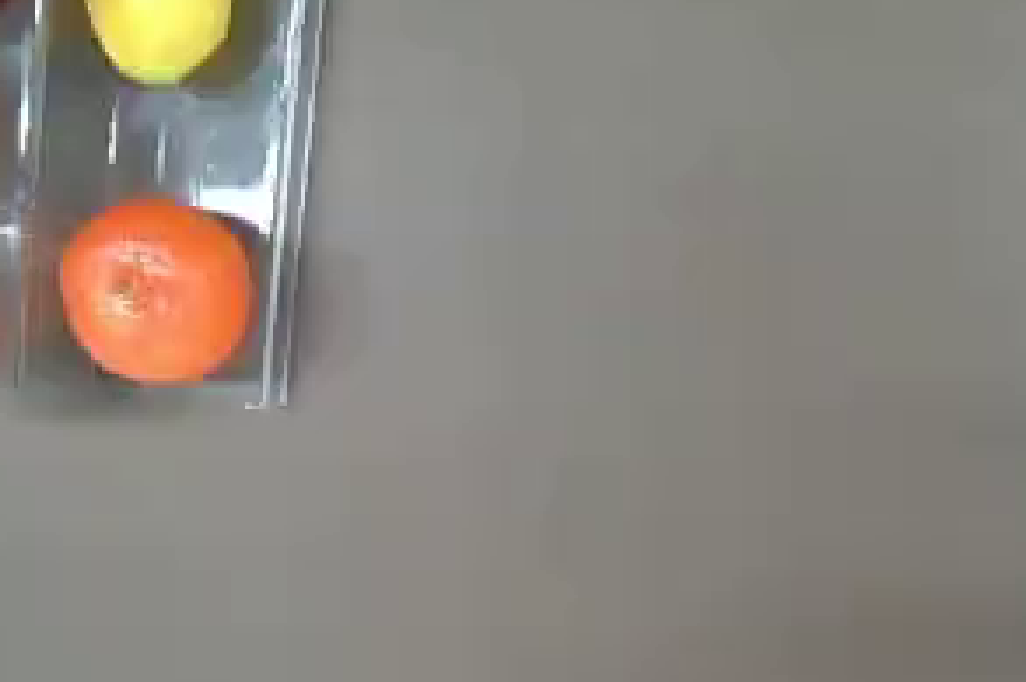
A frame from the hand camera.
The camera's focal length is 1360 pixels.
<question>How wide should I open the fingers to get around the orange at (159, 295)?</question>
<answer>~2.9 inches</answer>
